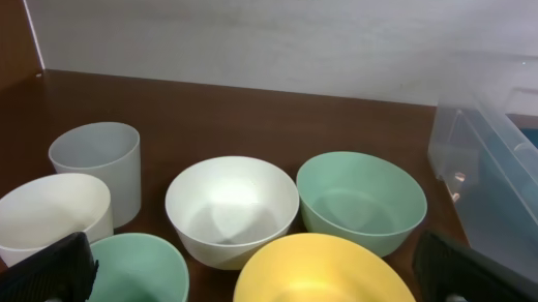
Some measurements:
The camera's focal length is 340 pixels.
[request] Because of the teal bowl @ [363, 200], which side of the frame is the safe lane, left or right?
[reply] left
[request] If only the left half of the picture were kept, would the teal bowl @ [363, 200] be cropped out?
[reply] yes
